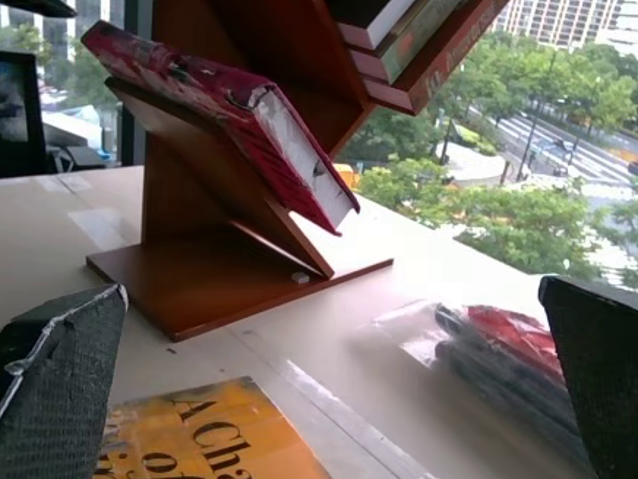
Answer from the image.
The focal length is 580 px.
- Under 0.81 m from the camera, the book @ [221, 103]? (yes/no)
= yes
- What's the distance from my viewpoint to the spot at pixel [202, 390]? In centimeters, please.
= 34.8
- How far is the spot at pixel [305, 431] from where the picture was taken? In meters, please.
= 0.359
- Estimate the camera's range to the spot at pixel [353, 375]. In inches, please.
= 16.7
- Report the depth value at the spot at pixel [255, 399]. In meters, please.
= 0.346
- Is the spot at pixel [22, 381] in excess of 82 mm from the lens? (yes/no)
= no
